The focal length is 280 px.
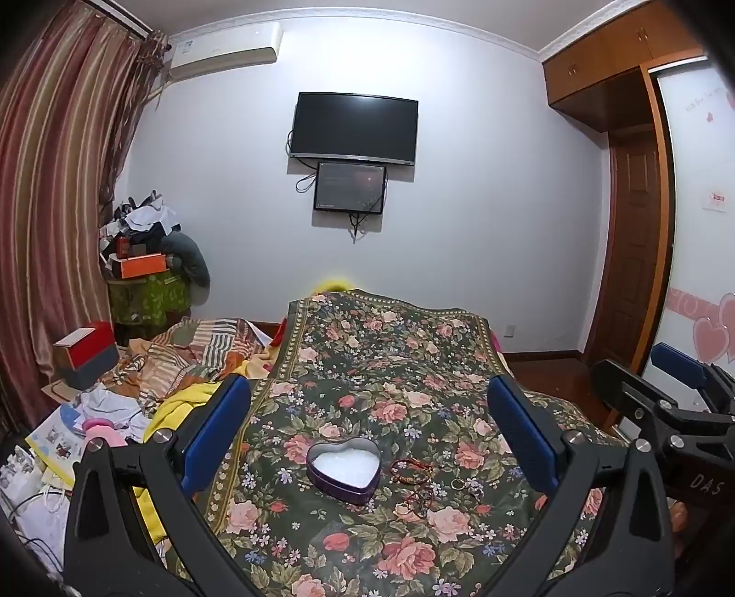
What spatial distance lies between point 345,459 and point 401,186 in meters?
1.55

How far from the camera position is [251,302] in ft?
5.62

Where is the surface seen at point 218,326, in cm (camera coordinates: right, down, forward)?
(-64.1, 13.1, 108.3)

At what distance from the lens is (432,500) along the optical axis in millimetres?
287

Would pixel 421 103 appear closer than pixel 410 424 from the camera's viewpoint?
No

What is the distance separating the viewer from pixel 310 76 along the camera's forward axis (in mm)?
1371

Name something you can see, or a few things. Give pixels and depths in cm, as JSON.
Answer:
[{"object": "floral cloth", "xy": [367, 348], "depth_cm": 82.5}, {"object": "heart-shaped tin", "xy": [344, 468], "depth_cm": 31.4}]

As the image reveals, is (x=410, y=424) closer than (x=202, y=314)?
Yes

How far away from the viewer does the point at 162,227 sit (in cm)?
123.5

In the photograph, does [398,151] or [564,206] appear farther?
[564,206]

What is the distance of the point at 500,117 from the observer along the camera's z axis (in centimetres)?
149.4

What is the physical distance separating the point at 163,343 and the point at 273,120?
4.606ft

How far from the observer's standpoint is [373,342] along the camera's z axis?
853 mm

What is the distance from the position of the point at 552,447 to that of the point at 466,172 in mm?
1819

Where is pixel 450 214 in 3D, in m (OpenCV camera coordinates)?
(0.504, -0.506, 1.648)

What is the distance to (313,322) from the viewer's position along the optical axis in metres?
0.84

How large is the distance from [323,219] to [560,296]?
184.3 cm

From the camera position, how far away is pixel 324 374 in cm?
68.9
